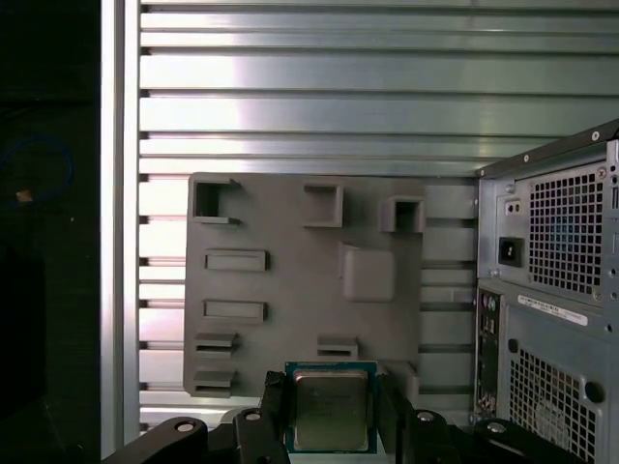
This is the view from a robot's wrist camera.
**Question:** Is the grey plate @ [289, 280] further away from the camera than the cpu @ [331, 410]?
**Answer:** yes

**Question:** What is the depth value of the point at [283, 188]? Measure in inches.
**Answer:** 14 in

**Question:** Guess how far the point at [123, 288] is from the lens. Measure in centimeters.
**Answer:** 36 cm

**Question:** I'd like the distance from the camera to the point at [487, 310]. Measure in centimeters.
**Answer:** 33 cm

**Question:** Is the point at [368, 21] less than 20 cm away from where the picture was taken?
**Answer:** no

